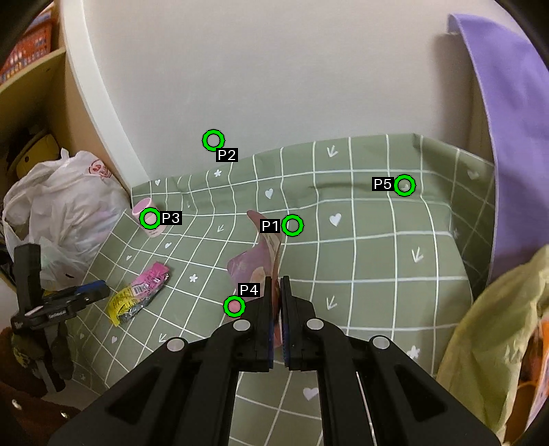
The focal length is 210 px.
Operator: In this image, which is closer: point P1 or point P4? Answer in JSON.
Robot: {"value": "point P4"}
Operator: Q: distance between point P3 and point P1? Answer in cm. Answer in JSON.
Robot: {"value_cm": 26.8}
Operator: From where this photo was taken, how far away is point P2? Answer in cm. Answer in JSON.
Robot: {"value_cm": 30.7}
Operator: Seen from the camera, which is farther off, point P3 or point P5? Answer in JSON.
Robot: {"value": "point P3"}
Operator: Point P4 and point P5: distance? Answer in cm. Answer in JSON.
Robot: {"value_cm": 23.5}
